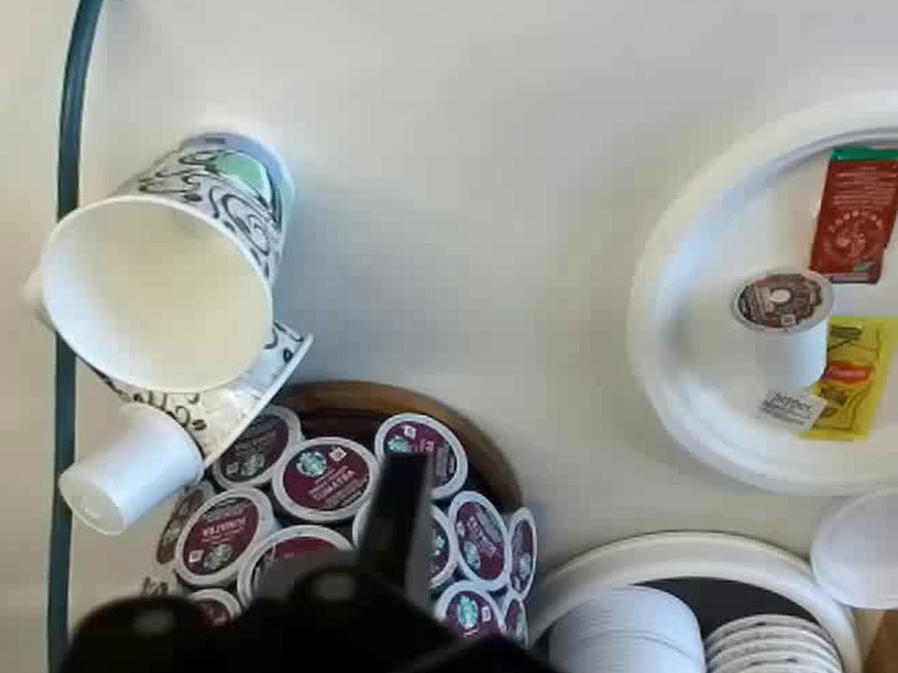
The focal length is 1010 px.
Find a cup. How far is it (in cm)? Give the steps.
Pixel: (780, 304)
Edge pixels: (781, 268), (781, 388)
Apparent size = 388 − 268 = 120 px
Physical size ≈ 6.2 cm
Depth = focal length × physical size ÷ apparent size = 1010 × 6.2 ÷ 120 = 52.2 cm
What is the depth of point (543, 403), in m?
0.552
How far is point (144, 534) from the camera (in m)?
0.621
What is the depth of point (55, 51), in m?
0.449
